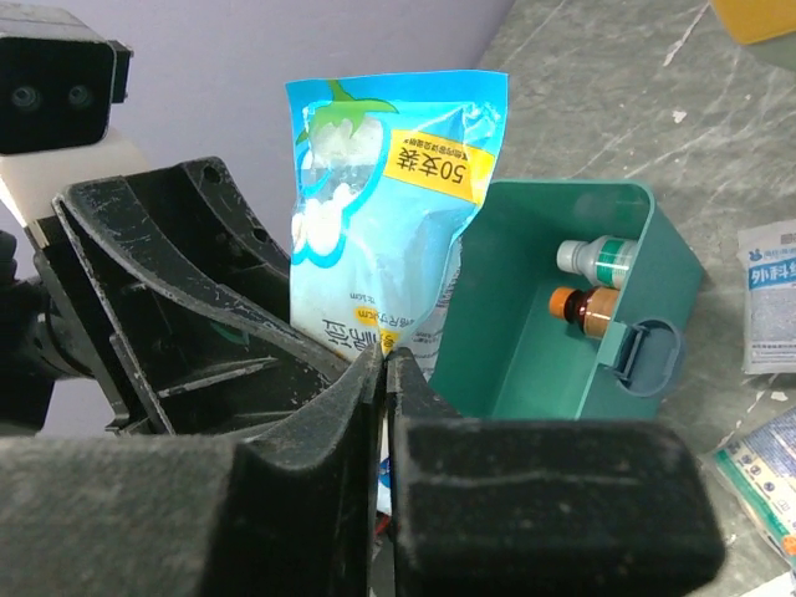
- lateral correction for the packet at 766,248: right
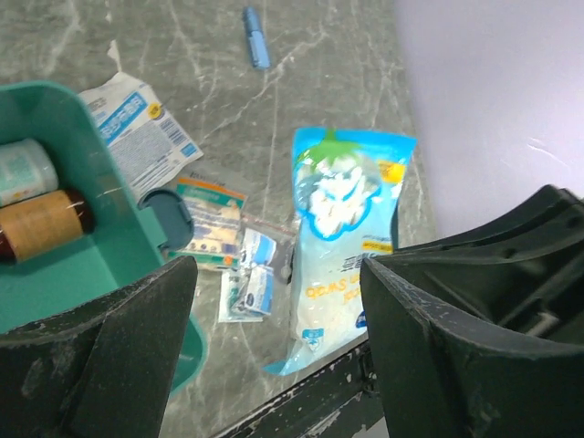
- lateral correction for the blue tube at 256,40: left
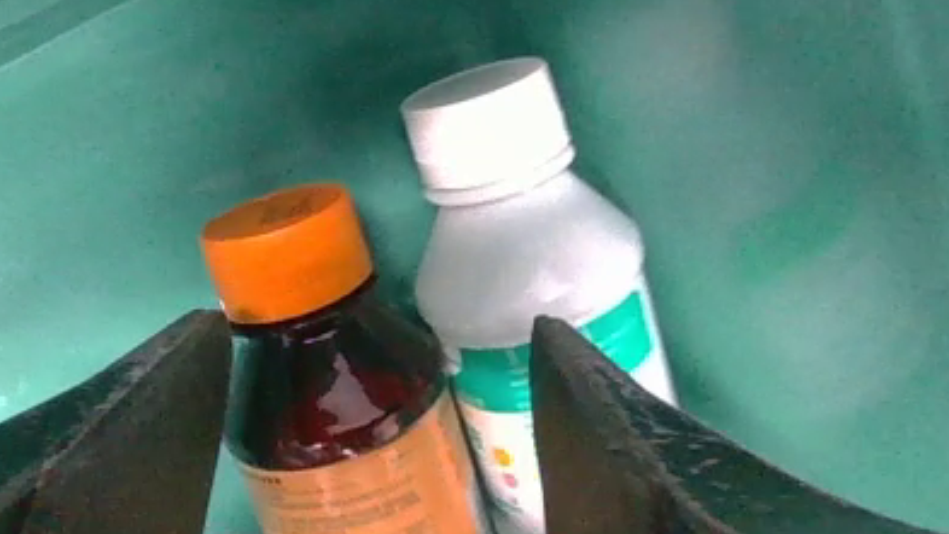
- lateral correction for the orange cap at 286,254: left
